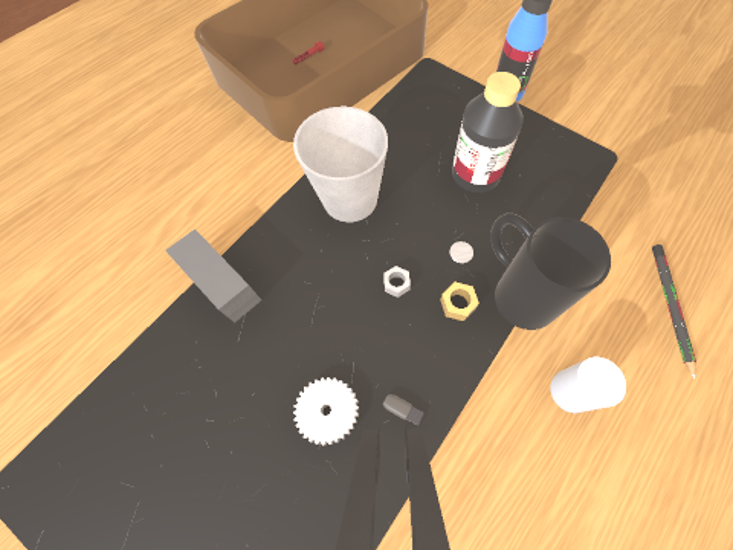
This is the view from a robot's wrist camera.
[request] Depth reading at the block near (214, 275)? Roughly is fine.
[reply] 38 centimeters
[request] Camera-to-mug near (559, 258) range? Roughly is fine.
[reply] 36 centimeters
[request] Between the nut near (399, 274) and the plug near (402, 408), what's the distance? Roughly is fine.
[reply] 13 centimeters
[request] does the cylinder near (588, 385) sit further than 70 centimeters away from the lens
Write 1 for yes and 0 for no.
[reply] 0
